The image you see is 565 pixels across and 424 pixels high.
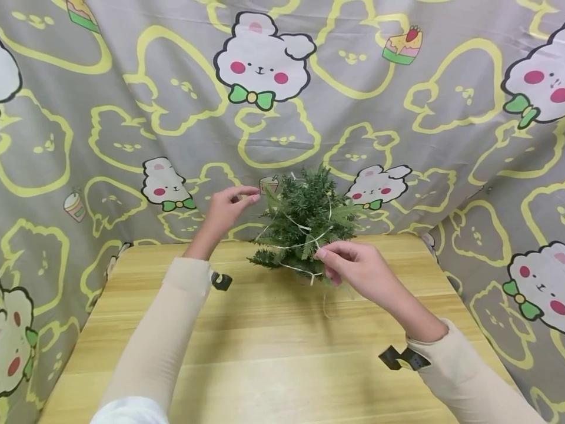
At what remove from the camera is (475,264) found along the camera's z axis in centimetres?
69.4

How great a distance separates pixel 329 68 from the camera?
22.74 inches

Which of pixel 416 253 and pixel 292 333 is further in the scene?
pixel 416 253

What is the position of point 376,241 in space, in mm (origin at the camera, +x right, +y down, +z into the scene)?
(319, 109, 920)

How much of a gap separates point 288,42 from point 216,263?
67.1 cm

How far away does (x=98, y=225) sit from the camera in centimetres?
75.0

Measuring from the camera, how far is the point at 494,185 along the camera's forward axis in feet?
2.116

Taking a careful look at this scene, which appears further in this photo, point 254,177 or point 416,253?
point 416,253

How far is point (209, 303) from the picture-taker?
73.8 cm

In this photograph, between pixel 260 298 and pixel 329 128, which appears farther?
pixel 260 298

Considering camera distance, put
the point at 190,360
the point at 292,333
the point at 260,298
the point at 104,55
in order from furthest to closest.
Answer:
the point at 260,298 > the point at 292,333 > the point at 190,360 > the point at 104,55

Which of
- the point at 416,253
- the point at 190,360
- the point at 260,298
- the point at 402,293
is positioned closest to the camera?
the point at 402,293

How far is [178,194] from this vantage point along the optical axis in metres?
0.771

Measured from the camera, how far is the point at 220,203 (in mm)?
501

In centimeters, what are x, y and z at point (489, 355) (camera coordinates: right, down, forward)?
(49.1, 37.6, 63.2)

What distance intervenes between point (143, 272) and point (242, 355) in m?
0.410

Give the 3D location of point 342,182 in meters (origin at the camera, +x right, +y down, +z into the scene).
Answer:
(0.173, -0.093, 0.786)

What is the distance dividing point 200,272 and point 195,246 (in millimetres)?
51

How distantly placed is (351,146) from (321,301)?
471 mm

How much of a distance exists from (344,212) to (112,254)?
2.277 ft

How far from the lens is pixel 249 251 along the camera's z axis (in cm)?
91.0

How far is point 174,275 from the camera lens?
17.13 inches

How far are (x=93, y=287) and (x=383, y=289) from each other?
0.751m
